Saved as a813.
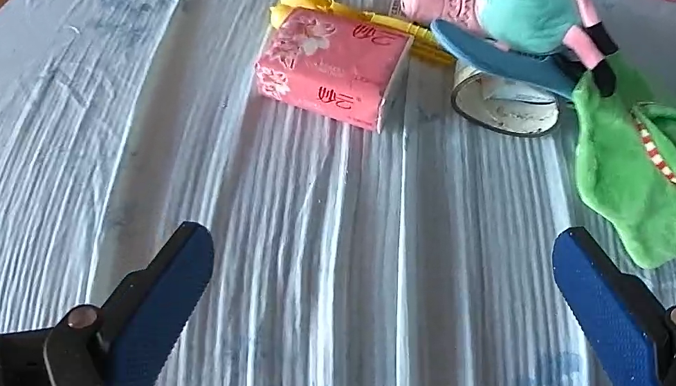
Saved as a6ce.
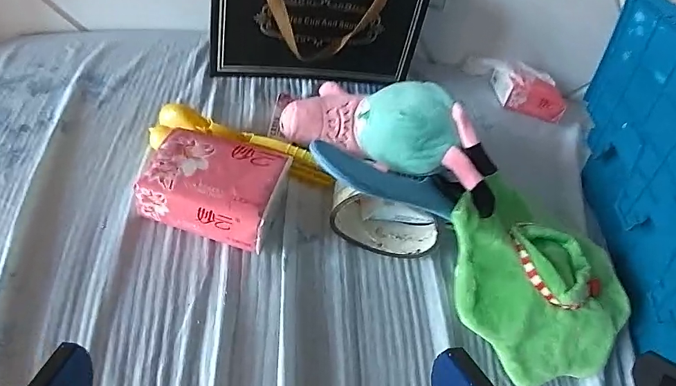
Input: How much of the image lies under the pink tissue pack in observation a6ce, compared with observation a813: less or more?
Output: Less.
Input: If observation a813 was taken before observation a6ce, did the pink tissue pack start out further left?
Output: No.
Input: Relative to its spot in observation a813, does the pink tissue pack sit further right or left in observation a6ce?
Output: Left.
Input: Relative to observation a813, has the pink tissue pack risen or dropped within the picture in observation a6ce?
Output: Dropped.
